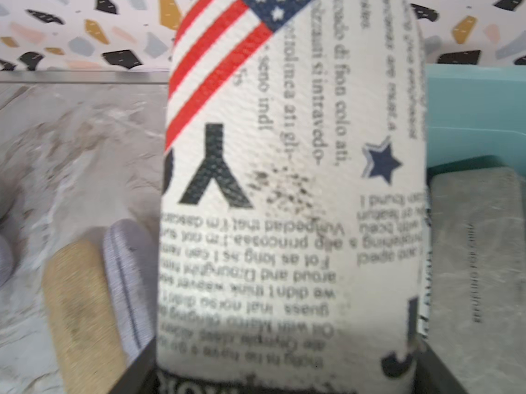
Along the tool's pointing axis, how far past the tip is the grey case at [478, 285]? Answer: 95mm
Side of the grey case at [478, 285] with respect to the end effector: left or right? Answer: Right
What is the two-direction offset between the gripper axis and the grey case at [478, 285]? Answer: Right by 134mm, down by 87mm
